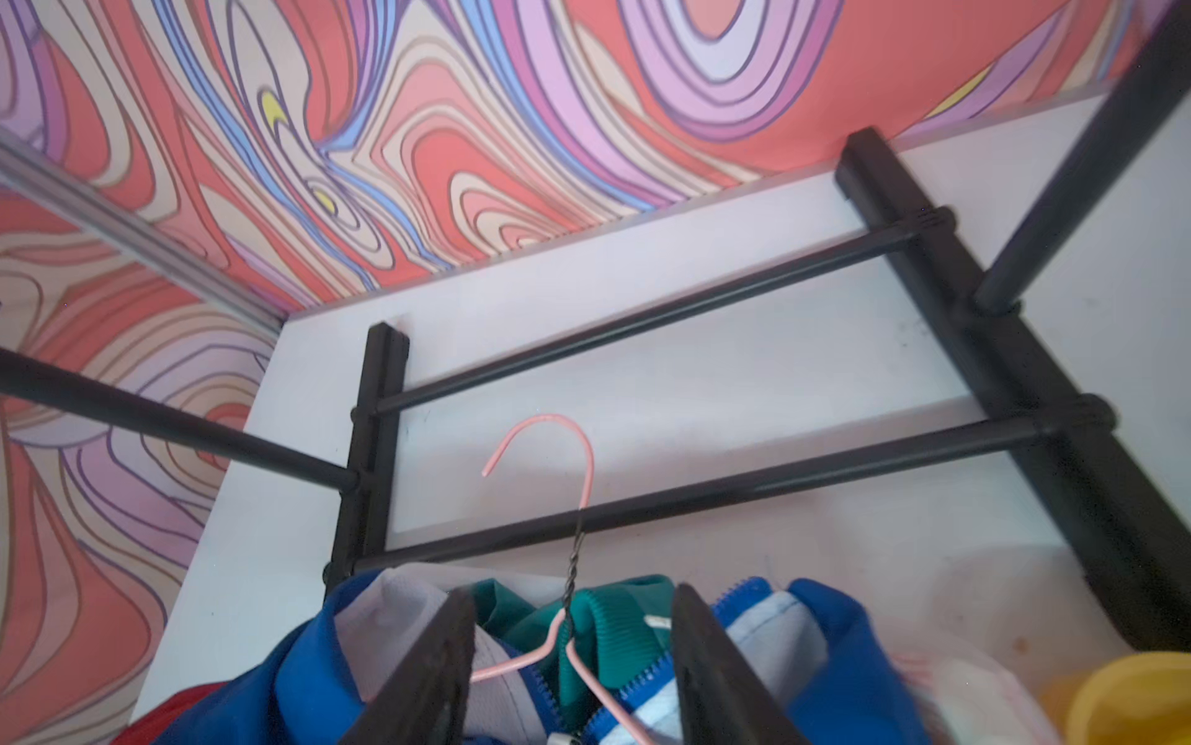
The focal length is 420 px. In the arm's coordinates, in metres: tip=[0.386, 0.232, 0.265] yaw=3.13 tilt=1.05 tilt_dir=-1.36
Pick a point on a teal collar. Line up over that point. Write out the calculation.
Teal collar: at (612, 612)
Spot straight below the gripper: (702, 633)
Error right in the picture ≈ -0.021 m
Error up in the picture ≈ 0.005 m
Picture right, in the arm's axes = (cos(yaw), sin(yaw)) = (cos(3.13), sin(3.13)) = (-1.000, 0.012)
Picture up, in the arm's axes = (-sin(yaw), cos(yaw)) = (-0.012, -1.000)
Move = error right × picture right + error up × picture up = -0.021 × (-1.000, 0.012) + 0.005 × (-0.012, -1.000) = (0.021, -0.005) m
Goal = tip + move = (0.386, 0.232) + (0.021, -0.005) = (0.407, 0.227) m
Distance to move = √(0.021² + (-0.005)²) = 0.022 m
Lined up before moving (within 0.02 m)? 0.022 ≥ 0.02, so no
